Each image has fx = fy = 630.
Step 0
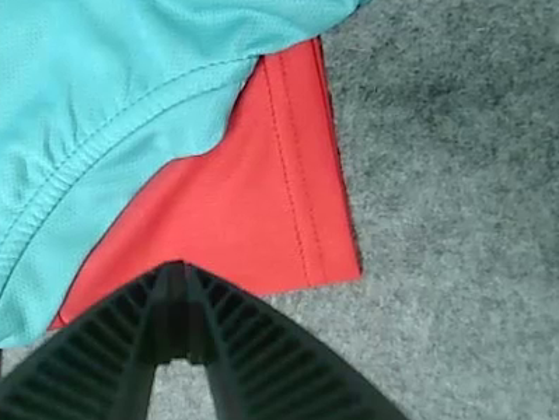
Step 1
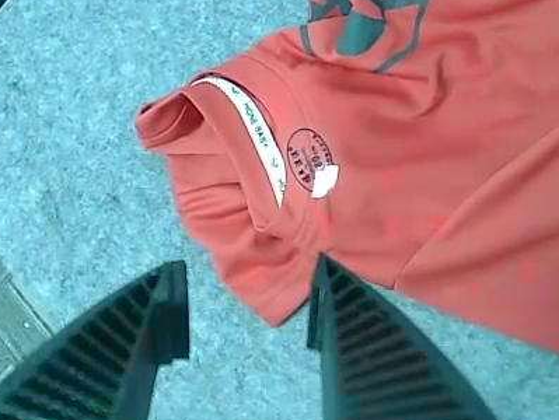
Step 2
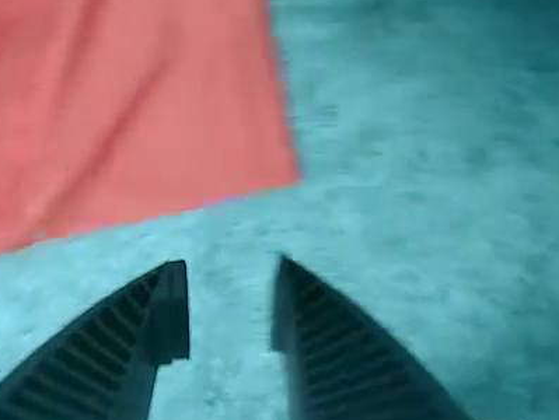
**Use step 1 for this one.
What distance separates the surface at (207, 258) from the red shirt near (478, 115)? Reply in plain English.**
Going straight from the surface at (207, 258) to the red shirt near (478, 115) covers 0.153 m.

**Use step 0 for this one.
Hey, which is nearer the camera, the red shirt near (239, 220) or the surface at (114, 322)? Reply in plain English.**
In the depth comparison of the red shirt near (239, 220) and the surface at (114, 322), the closer one is the surface at (114, 322).

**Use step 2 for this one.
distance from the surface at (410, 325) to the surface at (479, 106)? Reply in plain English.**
A straight line from the surface at (410, 325) to the surface at (479, 106) would be 0.085 m long.

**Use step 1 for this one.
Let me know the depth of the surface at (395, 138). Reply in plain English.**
In camera coordinates, the surface at (395, 138) has a depth of 0.307 m.

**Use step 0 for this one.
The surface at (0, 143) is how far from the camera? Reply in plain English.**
The depth at the surface at (0, 143) is 0.203 m.

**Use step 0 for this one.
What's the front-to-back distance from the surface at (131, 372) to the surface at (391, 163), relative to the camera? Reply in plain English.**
From the camera, the surface at (391, 163) is more distant than the surface at (131, 372) by 0.112 m.

